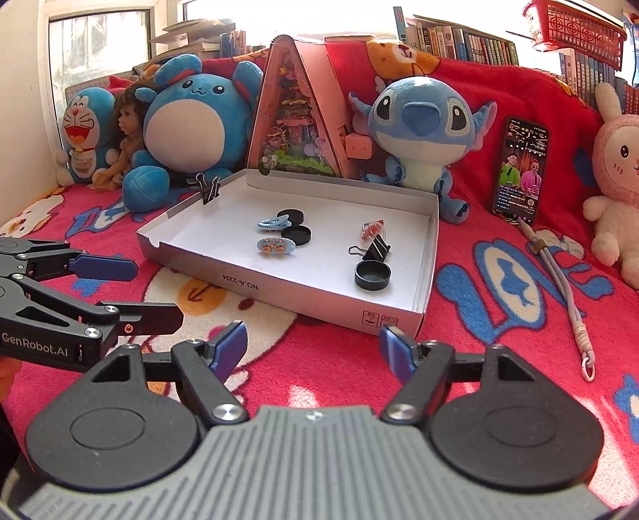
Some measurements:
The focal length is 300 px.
How far does the camera sit from the point at (415, 46)? Tell me briefly.
Answer: Looks like 40.4 centimeters.
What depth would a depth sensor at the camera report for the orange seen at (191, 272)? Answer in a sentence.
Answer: I don't see an orange.
Can you see the binder clip?
Answer: Yes
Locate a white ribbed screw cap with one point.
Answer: I can't tell, because I don't see any white ribbed screw cap.
Do you have the black cap in sight?
Answer: Yes
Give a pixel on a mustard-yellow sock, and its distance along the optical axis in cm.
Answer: I don't see the mustard-yellow sock anywhere in the frame.
